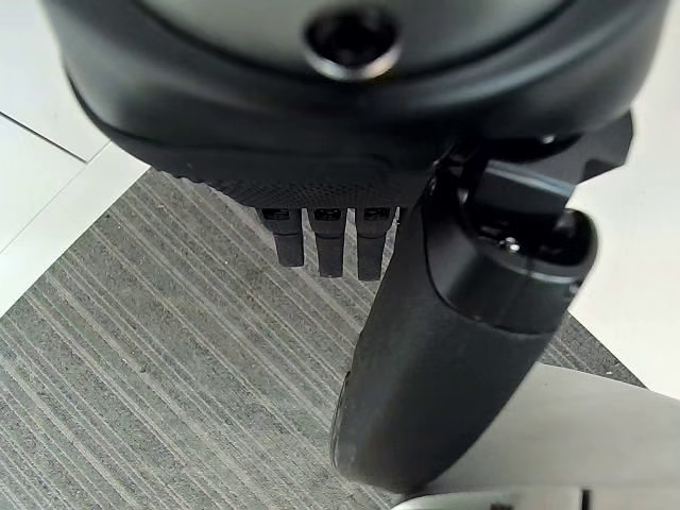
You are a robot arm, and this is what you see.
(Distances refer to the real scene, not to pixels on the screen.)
The vector from the spot at (421, 214) to the spot at (588, 351) has a length of 60 centimetres.
Between the spot at (412, 276) and the spot at (614, 366), the lens is nearest to the spot at (412, 276).
Looking through the camera, the spot at (296, 346) is about 54 centimetres away.
Looking through the camera, the spot at (421, 214) is about 6 centimetres away.
The spot at (439, 316) and the spot at (296, 346) are 51 centimetres apart.
